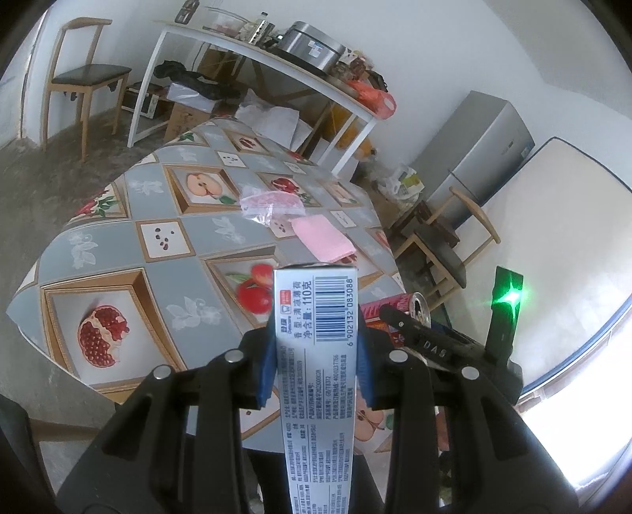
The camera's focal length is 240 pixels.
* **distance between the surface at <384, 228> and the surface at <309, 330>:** 181 centimeters
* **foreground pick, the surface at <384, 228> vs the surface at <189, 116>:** the surface at <189, 116>
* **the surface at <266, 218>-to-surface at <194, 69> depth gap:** 86 centimeters
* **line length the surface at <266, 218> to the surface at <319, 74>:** 86 centimeters
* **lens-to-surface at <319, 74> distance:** 86 centimeters
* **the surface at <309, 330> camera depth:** 9 centimeters
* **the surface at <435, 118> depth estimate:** 196 centimeters
